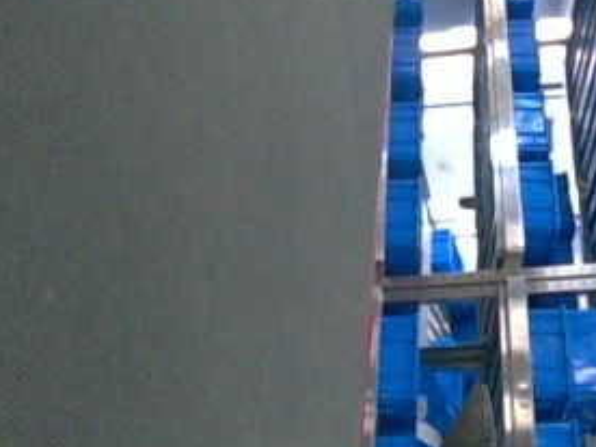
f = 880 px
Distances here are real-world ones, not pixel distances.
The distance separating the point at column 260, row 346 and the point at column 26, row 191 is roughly 237 millimetres.
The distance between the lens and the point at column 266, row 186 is 536 millimetres.
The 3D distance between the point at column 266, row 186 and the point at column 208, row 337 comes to 136 millimetres.
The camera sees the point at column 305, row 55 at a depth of 650 millimetres.
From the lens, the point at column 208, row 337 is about 426 millimetres away.
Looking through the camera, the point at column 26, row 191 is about 289 millimetres away.
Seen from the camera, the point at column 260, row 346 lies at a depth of 503 millimetres.
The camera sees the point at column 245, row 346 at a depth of 478 millimetres.
